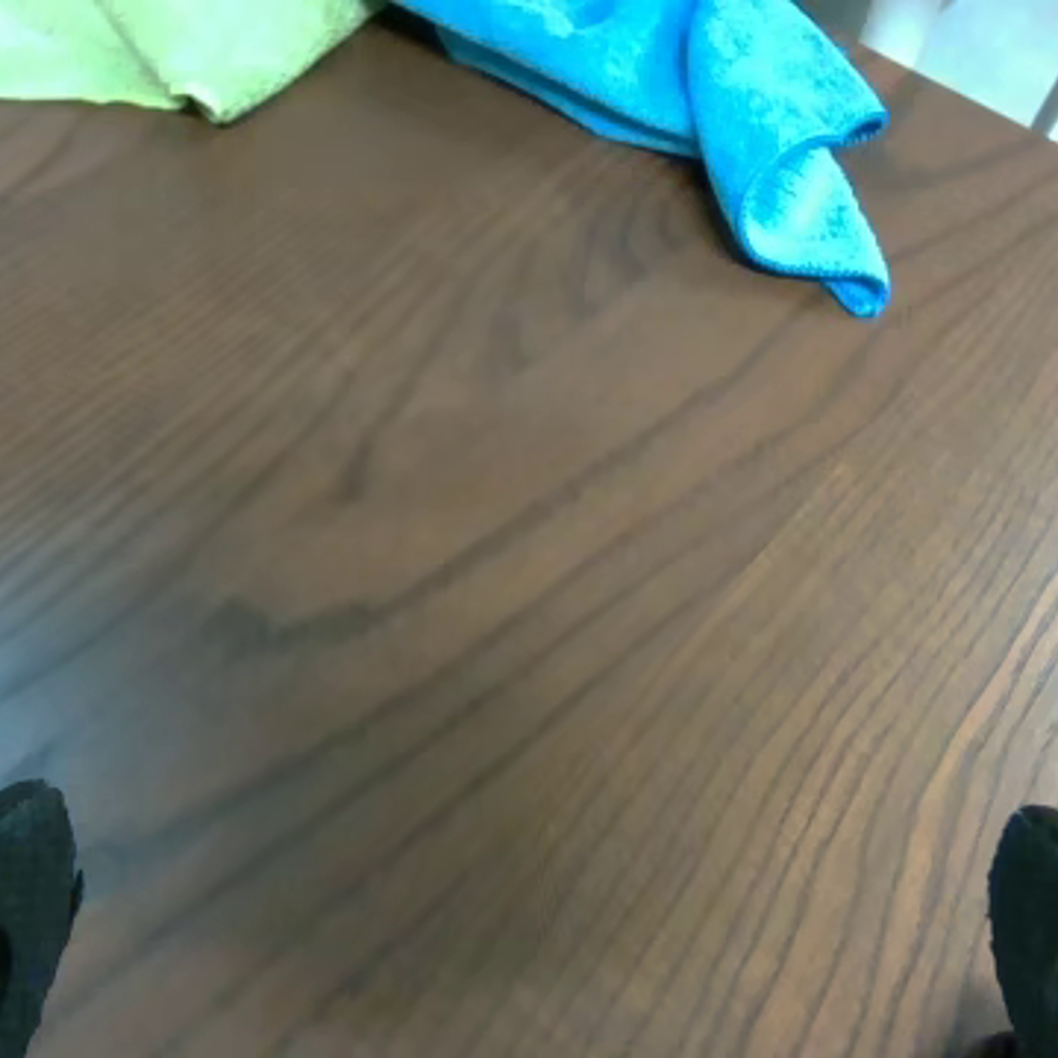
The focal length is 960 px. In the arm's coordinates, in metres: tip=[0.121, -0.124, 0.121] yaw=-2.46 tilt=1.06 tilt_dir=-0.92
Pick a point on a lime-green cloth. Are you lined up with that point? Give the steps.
Lime-green cloth: at (148, 54)
Where the gripper would land, going straight down: below the image
Gap right in the image ~ -0.142 m
Gap up in the image ~ 0.330 m
Image right, in the arm's axes = (cos(yaw), sin(yaw)) = (cos(-2.46), sin(-2.46)) = (-0.777, -0.630)
Image up, in the arm's axes = (-sin(yaw), cos(yaw)) = (0.630, -0.777)
Move = gap right * image right + gap up * image up = -0.142 * (-0.777, -0.630) + 0.330 * (0.630, -0.777) = (0.318, -0.167) m
New position = tip + move = (0.121, -0.124) + (0.318, -0.167) = (0.439, -0.291) m
Length of the move = sqrt(0.318**2 + (-0.167)**2) = 0.359 m
Lined up (within 0.02 m)? 0.359 >= 0.02, so no
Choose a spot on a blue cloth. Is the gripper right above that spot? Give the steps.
Blue cloth: at (718, 83)
Where the gripper would land, going straight down: below the image
Gap right in the image ~ 0.071 m
Gap up in the image ~ 0.305 m
Image right, in the arm's axes = (cos(yaw), sin(yaw)) = (cos(-2.46), sin(-2.46)) = (-0.777, -0.630)
Image up, in the arm's axes = (-sin(yaw), cos(yaw)) = (0.630, -0.777)
Move = gap right * image right + gap up * image up = 0.071 * (-0.777, -0.630) + 0.305 * (0.630, -0.777) = (0.137, -0.282) m
New position = tip + move = (0.121, -0.124) + (0.137, -0.282) = (0.258, -0.406) m
Length of the move = sqrt(0.137**2 + (-0.282)**2) = 0.314 m
Lined up (within 0.02 m)? 0.314 >= 0.02, so no
